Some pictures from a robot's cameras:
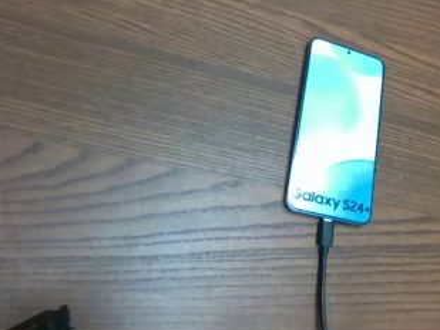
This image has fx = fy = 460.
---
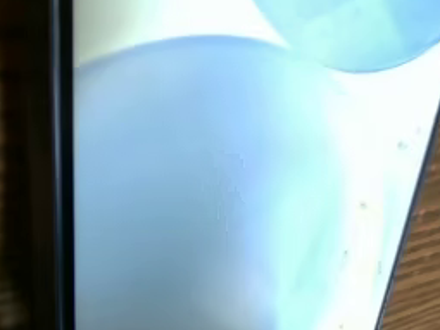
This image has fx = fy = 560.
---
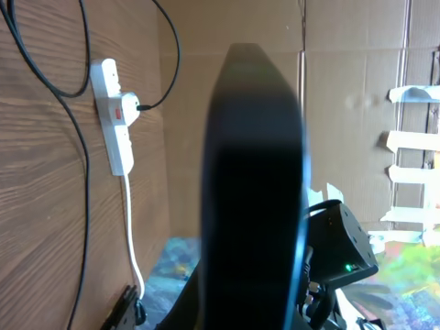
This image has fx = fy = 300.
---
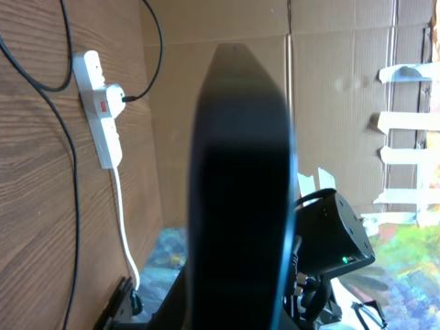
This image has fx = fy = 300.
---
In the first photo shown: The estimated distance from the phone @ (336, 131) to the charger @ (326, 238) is 0.091 m.
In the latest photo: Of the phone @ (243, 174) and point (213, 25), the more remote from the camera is point (213, 25).
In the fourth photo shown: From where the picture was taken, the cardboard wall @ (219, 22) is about 0.893 m away.
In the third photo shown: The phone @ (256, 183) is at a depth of 0.048 m.
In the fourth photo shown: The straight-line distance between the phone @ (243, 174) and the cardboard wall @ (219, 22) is 0.949 m.
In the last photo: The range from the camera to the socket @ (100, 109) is 0.478 m.
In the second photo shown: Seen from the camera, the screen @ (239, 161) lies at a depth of 0.081 m.
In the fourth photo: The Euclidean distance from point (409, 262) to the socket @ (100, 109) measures 1.164 m.
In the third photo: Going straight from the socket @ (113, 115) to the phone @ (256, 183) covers 0.483 m.
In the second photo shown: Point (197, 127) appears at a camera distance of 0.075 m.
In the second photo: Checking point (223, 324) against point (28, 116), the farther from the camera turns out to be point (223, 324).
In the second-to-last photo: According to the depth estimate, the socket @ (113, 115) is 0.488 m from the camera.
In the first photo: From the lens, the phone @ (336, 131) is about 0.382 m away.
